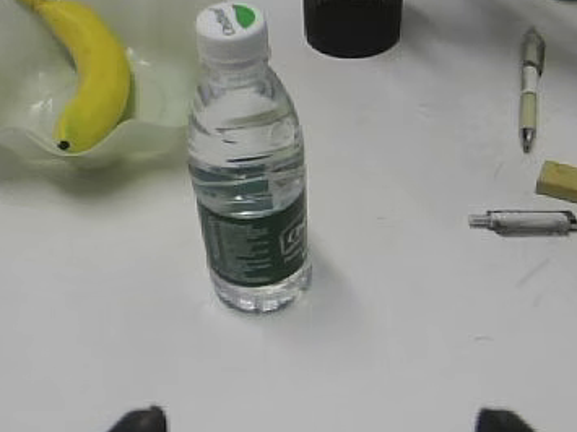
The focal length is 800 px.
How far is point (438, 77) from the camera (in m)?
0.599
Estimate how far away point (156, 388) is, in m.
0.422
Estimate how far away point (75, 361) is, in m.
0.436
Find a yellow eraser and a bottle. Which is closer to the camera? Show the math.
Yellow eraser: at (564, 182), depth: about 49.8 cm
Bottle: at (246, 163), depth: about 37.5 cm
Depths: 37.5 < 49.8
Closer: bottle
